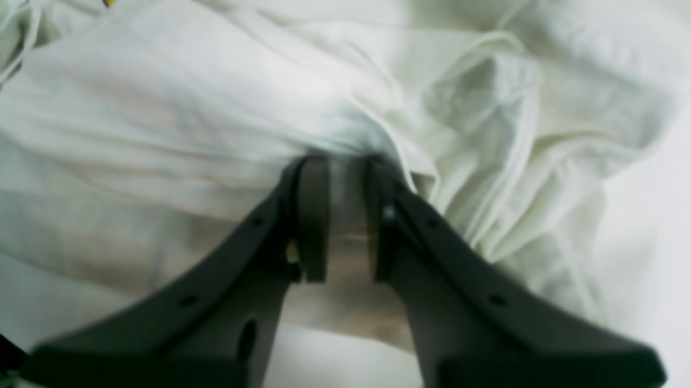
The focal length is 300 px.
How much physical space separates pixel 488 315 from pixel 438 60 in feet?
0.319

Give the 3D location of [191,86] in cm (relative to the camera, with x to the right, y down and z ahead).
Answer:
(-6.0, -4.2, 11.4)

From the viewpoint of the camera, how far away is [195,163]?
121 millimetres

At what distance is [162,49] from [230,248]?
9.3 centimetres

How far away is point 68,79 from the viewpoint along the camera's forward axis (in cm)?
12.0

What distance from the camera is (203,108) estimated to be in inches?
4.54

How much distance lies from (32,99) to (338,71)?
0.127 m

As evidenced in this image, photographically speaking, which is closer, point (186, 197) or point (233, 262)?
point (233, 262)

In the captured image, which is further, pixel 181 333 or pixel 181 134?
pixel 181 134

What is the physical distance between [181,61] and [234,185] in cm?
5.2

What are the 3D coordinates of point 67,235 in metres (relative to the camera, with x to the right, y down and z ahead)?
(-0.117, 0.017, 0.123)

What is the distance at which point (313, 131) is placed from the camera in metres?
0.116

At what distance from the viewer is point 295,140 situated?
0.383 ft

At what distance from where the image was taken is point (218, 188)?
12.2cm

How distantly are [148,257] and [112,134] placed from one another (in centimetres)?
5.3

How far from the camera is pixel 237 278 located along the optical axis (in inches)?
2.53

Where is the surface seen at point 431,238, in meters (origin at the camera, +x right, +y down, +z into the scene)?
(0.022, 0.011, 0.076)

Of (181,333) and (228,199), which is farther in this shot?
(228,199)

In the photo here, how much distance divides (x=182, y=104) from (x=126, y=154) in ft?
0.106

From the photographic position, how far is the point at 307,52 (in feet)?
0.382

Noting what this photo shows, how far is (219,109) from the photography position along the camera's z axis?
11.5 cm
